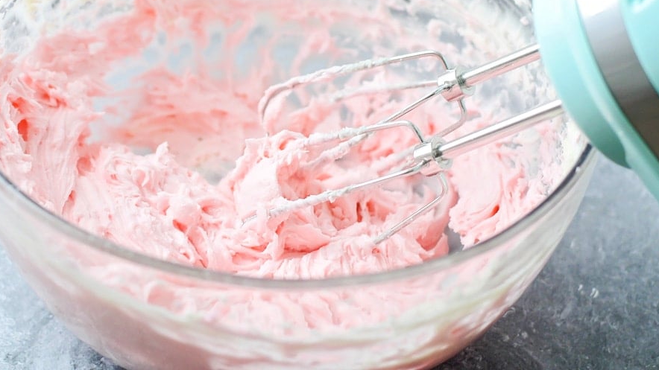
Between the bowl rim at (200,271) and the beater shaft at (485,135), the distance is 4.5 inches.
The camera sees the beater shaft at (485,135) at a depth of 20.1 inches.
